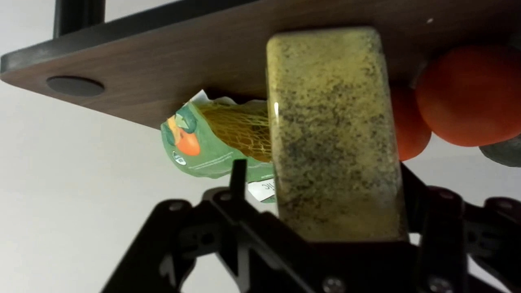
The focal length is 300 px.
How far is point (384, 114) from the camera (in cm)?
14.0
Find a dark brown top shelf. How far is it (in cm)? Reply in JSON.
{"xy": [163, 69], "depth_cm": 18.4}
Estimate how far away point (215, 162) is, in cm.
24.8
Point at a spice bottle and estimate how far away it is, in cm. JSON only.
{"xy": [334, 134], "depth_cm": 14.0}
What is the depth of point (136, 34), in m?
0.146
